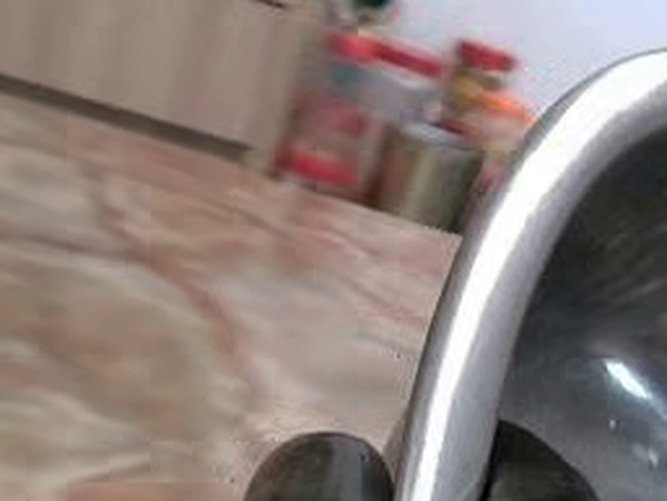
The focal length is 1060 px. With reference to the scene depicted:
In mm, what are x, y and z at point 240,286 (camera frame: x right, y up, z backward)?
(-64, -27, -724)

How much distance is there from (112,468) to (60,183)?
424mm

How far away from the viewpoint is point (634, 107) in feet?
0.356

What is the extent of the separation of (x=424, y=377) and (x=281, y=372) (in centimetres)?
52.2

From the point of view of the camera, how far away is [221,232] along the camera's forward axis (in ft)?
2.729

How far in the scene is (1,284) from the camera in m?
0.605

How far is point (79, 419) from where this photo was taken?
481 millimetres

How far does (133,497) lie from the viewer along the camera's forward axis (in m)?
0.432

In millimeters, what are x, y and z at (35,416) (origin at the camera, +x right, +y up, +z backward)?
(-135, -76, -472)

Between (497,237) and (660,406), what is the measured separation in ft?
0.277

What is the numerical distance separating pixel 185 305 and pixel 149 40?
523 mm

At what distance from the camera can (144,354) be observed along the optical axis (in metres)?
0.569

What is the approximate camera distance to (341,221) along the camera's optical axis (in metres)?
0.942

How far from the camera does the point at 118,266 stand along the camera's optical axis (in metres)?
0.694

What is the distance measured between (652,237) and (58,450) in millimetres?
359

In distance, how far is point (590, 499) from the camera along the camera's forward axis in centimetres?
7.8

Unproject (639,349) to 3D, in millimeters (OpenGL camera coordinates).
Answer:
(46, -15, -158)
